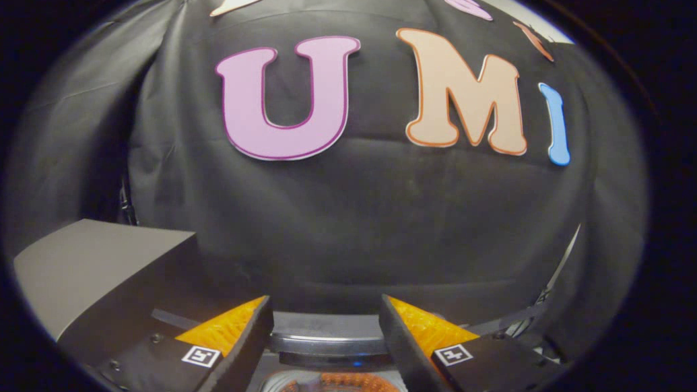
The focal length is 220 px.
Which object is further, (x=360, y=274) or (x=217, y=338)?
(x=360, y=274)

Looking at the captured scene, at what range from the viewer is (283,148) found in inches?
15.86

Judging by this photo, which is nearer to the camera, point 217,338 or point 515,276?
point 217,338

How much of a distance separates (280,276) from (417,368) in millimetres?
488

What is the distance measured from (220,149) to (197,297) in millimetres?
351

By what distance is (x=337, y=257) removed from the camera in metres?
0.463

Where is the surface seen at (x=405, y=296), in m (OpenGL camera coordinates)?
(0.148, -0.282, -0.483)

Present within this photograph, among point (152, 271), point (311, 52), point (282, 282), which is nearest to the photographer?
point (152, 271)

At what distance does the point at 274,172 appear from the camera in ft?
1.395

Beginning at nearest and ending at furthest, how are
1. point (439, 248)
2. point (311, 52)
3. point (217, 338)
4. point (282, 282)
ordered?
point (217, 338) → point (311, 52) → point (439, 248) → point (282, 282)

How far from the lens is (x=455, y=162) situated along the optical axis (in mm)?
392

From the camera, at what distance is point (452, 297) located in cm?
48.6

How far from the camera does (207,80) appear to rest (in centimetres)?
36.2

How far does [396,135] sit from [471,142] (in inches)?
5.93

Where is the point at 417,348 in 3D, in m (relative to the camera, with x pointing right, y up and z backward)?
(0.034, -0.077, -0.073)

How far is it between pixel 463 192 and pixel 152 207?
0.755 metres

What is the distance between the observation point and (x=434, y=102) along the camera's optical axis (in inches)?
13.39

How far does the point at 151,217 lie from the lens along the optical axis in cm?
41.9

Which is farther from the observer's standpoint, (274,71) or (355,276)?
(355,276)

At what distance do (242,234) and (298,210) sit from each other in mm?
160

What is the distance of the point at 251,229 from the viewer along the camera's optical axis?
461 mm

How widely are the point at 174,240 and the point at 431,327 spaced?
27.5 cm

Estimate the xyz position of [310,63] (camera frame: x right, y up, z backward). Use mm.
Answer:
(-63, 284, -336)
